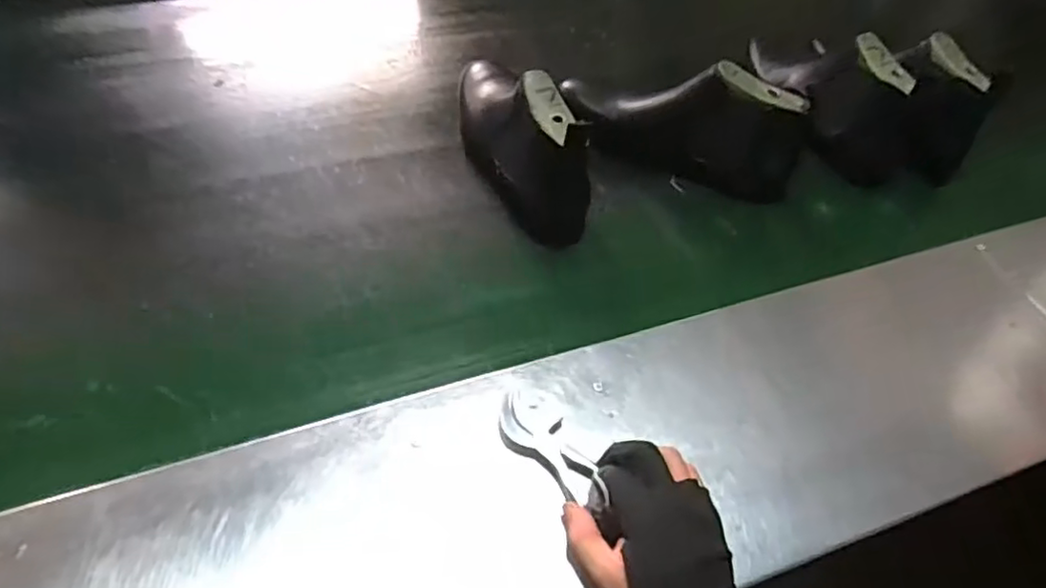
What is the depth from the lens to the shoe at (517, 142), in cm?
72.1
